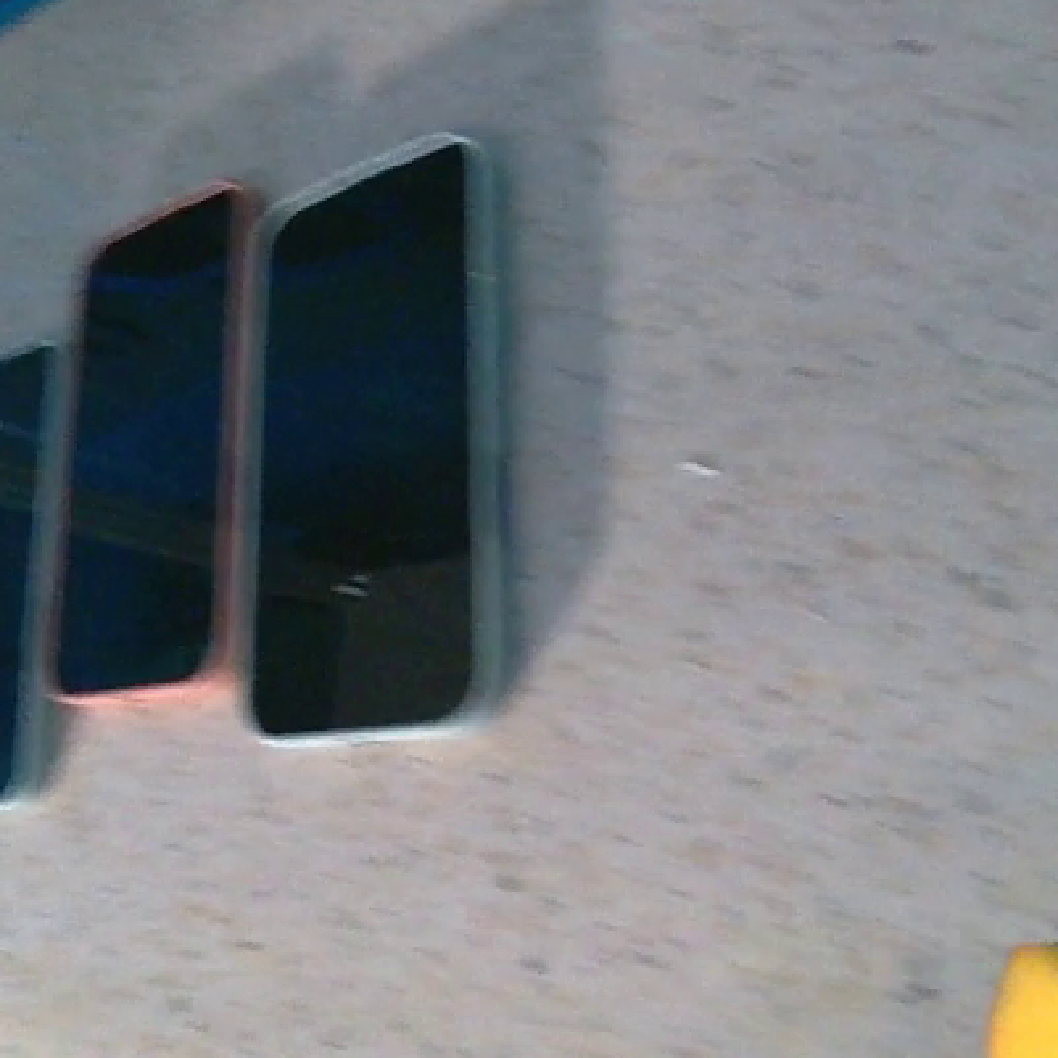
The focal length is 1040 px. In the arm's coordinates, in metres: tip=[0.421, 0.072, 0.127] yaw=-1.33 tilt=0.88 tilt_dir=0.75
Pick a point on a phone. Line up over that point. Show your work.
Phone: at (368, 597)
Going straight down, the gripper lands at: (789, 955)
Offset right in the image ≈ -0.088 m
Offset up in the image ≈ 0.079 m
Image right, in the arm's axes = (cos(yaw), sin(yaw)) = (cos(-1.33), sin(-1.33)) = (0.238, -0.971)
Image up, in the arm's axes = (-sin(yaw), cos(yaw)) = (0.971, 0.238)
Move = offset right × image right + offset up × image up = -0.088 × (0.238, -0.971) + 0.079 × (0.971, 0.238) = (0.056, 0.104) m
New position = tip + move = (0.421, 0.072) + (0.056, 0.104) = (0.477, 0.176) m
Distance to move = √(0.056² + 0.104²) = 0.118 m
Lined up to begin with (within 0.02 m)? 0.118 ≥ 0.02, so no
